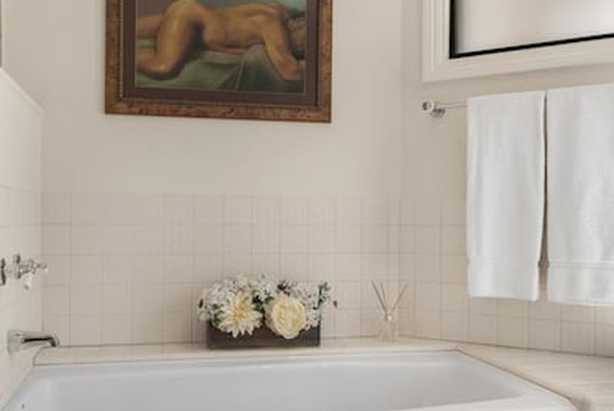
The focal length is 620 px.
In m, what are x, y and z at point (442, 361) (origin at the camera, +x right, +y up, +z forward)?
(0.51, -0.59, 2.34)

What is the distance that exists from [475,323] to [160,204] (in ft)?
4.41

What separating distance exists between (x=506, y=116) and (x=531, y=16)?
431mm

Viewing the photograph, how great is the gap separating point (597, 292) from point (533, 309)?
28 centimetres

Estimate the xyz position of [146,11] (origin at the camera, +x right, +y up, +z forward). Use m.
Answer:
(-0.63, 0.75, 2.45)

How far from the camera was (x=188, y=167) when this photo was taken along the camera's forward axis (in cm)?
249

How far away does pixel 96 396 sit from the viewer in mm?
2059

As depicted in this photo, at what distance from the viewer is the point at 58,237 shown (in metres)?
2.37

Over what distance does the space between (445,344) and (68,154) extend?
64.8 inches

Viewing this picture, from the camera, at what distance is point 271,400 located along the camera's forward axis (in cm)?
221

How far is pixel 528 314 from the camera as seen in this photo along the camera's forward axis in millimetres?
2391

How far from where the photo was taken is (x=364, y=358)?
233cm

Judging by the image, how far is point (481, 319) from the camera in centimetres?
249

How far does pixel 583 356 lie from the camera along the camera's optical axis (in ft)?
7.34

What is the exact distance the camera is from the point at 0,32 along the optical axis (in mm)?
2332

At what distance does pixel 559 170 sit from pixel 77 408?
186 centimetres

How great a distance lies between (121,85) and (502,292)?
5.43 feet

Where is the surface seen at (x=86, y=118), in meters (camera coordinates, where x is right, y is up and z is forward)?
(-0.85, 0.33, 2.40)
